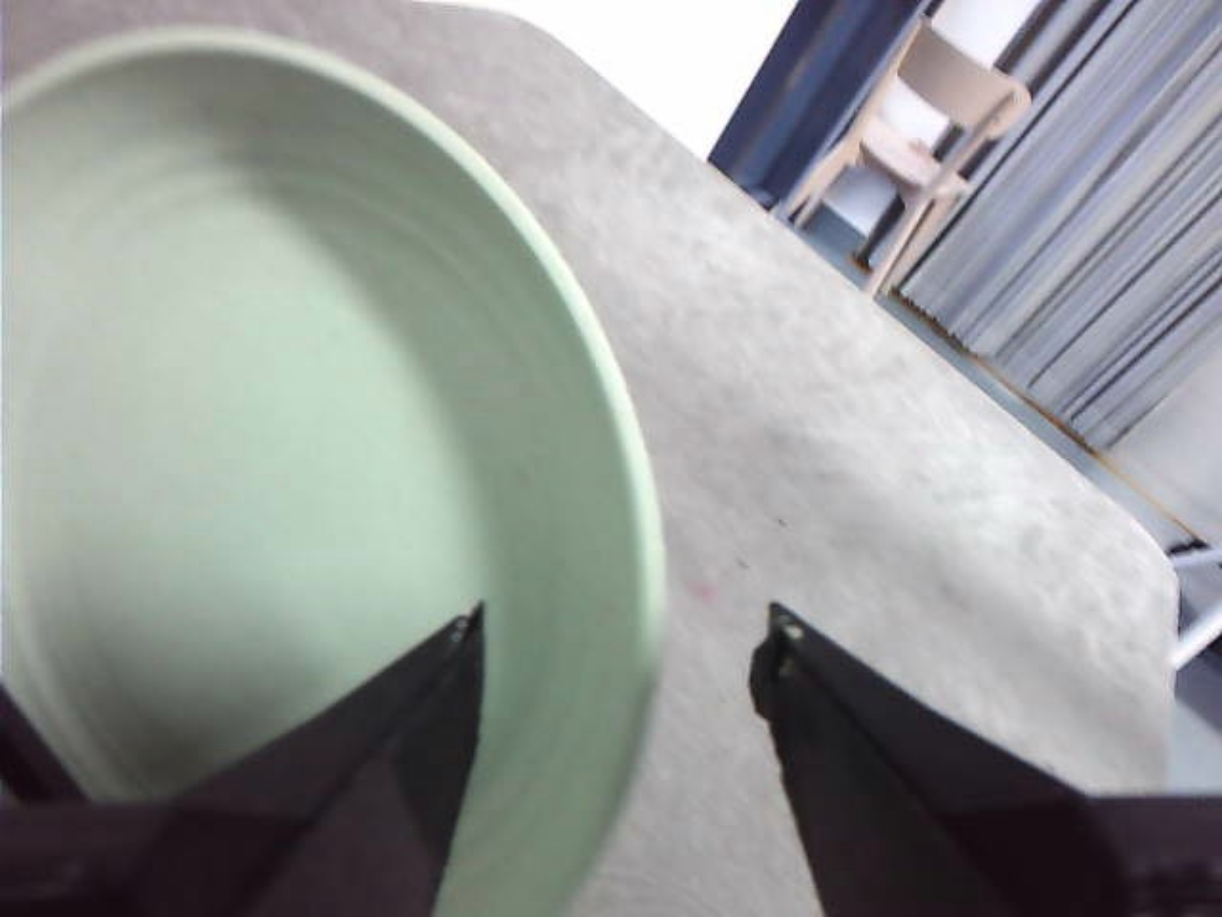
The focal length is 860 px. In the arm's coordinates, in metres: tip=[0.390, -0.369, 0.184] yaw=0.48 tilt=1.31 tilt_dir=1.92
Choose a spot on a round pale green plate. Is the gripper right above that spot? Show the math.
Round pale green plate: at (289, 440)
Going straight down, the gripper lands at: (534, 761)
Error right in the picture: about -0.061 m
Error up in the picture: about 0.067 m
Picture right, in the arm's axes = (cos(yaw), sin(yaw)) = (cos(0.48), sin(0.48)) = (0.887, 0.462)
Picture up, in the arm's axes = (-sin(yaw), cos(yaw)) = (-0.462, 0.887)
Move = error right * picture right + error up * picture up = -0.061 * (0.887, 0.462) + 0.067 * (-0.462, 0.887) = (-0.085, 0.031) m
Goal = tip + move = (0.390, -0.369) + (-0.085, 0.031) = (0.305, -0.338) m
Length of the move = sqrt((-0.085)^2 + 0.031^2) = 0.090 m
Lined up (within 0.02 m)? 0.090 >= 0.02, so no
